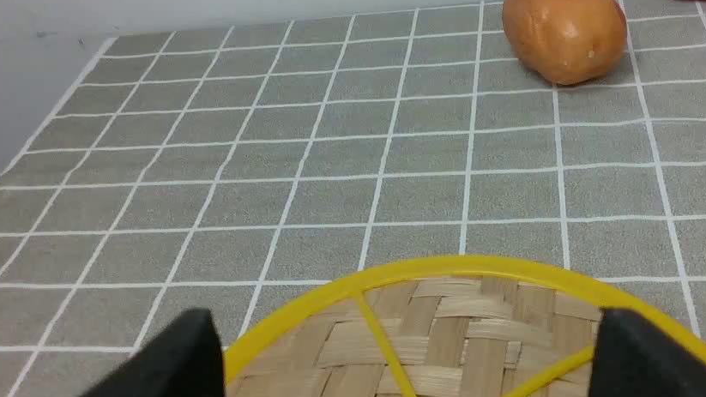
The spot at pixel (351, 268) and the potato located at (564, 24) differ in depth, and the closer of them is the spot at pixel (351, 268).
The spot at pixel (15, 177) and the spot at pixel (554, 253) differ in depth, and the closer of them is the spot at pixel (554, 253).
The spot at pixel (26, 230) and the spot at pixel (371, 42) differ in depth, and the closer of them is the spot at pixel (26, 230).
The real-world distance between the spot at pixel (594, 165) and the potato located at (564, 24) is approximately four inches.
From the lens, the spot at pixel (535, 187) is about sixteen inches away.
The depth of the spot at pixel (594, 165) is sixteen inches.
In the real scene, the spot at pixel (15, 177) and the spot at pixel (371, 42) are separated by ten inches, point to point.
